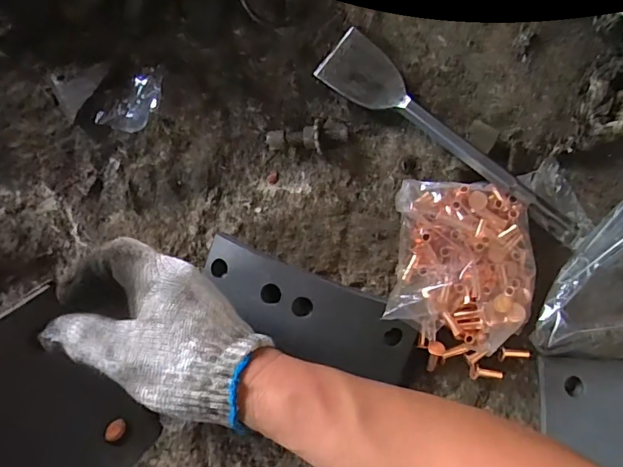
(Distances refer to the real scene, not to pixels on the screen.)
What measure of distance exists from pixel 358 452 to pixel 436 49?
30.8 centimetres

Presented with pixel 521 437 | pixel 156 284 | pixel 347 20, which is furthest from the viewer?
pixel 347 20

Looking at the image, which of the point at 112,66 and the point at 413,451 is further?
the point at 112,66

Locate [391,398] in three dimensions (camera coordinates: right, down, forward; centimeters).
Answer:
(4.6, 9.3, 26.6)

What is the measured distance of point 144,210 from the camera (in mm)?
420

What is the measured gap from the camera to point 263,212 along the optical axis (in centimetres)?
40.5

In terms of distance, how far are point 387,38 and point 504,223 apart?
0.592 feet

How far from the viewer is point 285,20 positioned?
1.310ft

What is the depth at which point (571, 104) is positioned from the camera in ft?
1.22

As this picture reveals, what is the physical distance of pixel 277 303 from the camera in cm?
36.9

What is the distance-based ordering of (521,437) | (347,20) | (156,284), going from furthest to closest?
(347,20) > (156,284) > (521,437)

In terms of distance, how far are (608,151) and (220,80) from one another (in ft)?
1.08

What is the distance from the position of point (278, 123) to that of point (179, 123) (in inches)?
3.29

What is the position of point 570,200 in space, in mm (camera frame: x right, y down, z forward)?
(214, -28, 375)

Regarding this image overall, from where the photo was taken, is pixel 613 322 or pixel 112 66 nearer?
pixel 613 322

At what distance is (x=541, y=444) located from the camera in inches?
9.63

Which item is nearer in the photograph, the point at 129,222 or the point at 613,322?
the point at 613,322

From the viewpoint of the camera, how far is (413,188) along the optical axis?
0.37 meters

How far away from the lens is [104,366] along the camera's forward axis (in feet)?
0.90

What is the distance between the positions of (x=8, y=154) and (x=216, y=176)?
18.2 cm

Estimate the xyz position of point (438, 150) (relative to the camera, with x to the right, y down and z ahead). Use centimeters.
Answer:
(10.6, -7.0, 38.8)

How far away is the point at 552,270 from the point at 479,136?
12.5 cm

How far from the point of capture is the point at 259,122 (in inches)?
15.92
